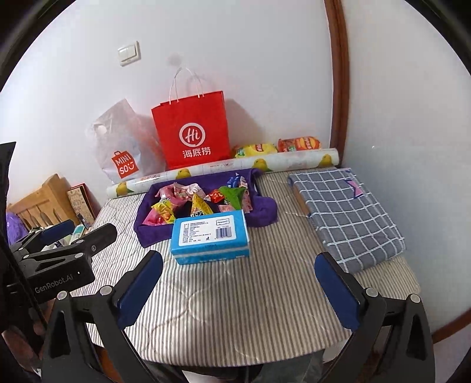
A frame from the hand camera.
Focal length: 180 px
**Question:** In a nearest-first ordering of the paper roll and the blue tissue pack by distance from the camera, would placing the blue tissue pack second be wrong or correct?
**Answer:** wrong

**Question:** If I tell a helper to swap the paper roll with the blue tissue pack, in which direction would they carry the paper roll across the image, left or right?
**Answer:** left

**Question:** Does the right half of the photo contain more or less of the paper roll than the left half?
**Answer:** more

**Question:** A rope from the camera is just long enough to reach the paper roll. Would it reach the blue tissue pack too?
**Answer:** yes

